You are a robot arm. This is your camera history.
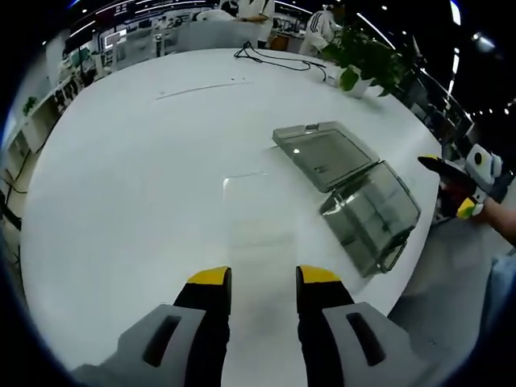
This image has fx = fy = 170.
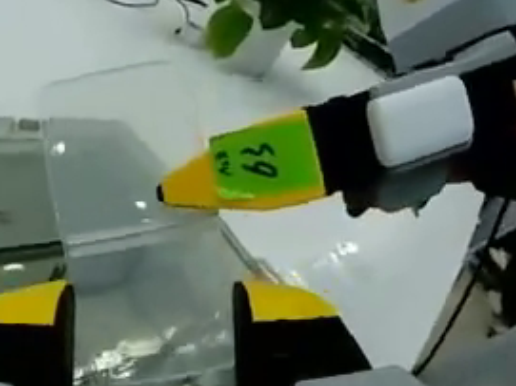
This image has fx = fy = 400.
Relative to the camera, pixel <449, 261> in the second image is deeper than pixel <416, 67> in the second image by 384 mm.
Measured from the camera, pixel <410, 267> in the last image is 471 mm away.
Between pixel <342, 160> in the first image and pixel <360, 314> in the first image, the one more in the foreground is pixel <360, 314> in the first image.
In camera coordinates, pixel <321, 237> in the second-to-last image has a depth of 189 mm.
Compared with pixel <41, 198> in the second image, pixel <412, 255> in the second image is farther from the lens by 287 mm.
